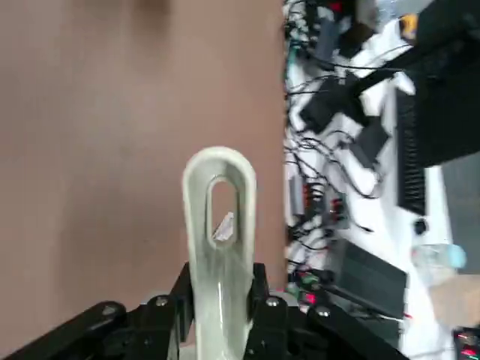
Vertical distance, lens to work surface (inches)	21.4
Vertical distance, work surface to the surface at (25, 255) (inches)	0.0
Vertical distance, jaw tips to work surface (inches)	15.5
